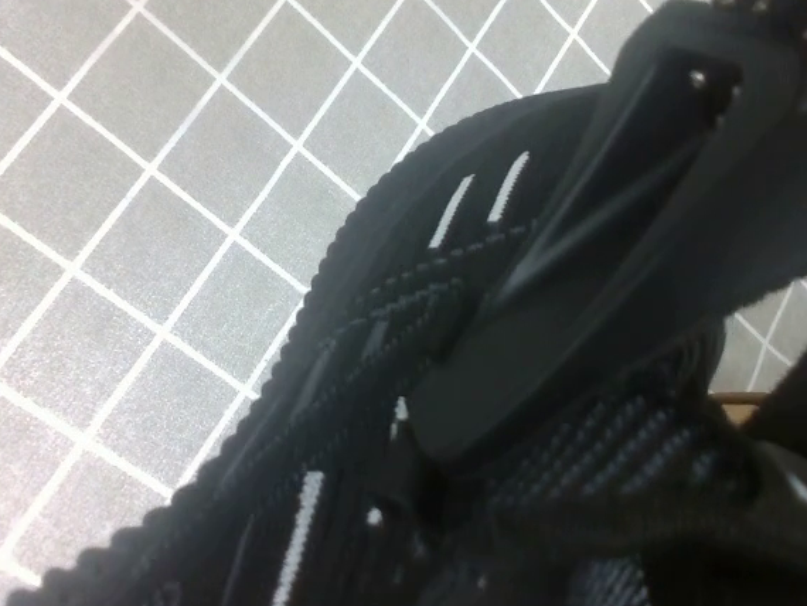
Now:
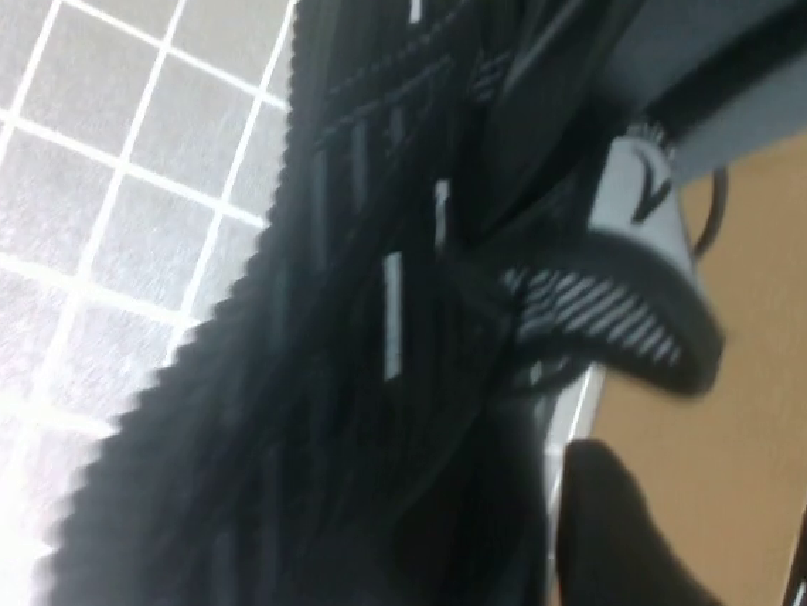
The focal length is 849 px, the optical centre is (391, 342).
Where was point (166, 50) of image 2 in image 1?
[232, 239]
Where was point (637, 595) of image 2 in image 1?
on the gripper
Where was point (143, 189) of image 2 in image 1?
[174, 359]
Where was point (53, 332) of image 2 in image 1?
[44, 480]
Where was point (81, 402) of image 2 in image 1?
[49, 559]
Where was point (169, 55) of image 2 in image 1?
[233, 245]
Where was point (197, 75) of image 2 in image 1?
[254, 267]
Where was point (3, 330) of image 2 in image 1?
out of view
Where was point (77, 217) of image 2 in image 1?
[103, 373]
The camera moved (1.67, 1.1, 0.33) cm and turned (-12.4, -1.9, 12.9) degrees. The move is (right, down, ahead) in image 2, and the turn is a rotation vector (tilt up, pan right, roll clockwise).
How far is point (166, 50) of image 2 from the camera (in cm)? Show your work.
Same point in image 1: (232, 239)
Lens distortion: small
With the camera's turn undone = (232, 239) rotated by (12.4, 1.9, -12.9) degrees = (213, 85)
Disparity in x = 213 − 166 = 47 px
Pixels from centre = 213 − 391 = -178 px
Depth = (focal length × move right − pixels from centre × move ahead) / disparity = (849 × 1.67 − (-178) × 0.33) / 47 = (1417.83 − (-58.74)) / 47 = 1476.57 / 47 = 31.4 cm
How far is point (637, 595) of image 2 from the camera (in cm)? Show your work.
Same point in image 1: it moves with the camera, so can't triangulate
Depth ≈ 7.7 cm
